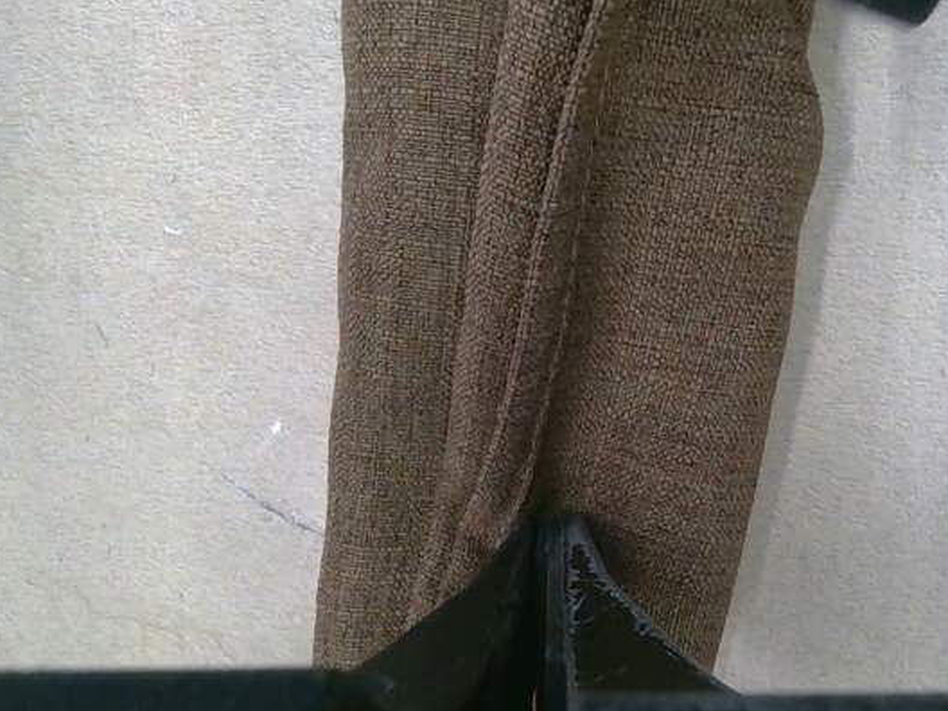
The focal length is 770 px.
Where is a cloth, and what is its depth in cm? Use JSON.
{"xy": [582, 130], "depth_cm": 12.0}
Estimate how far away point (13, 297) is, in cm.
16.7
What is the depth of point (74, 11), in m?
0.15
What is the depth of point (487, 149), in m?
0.12
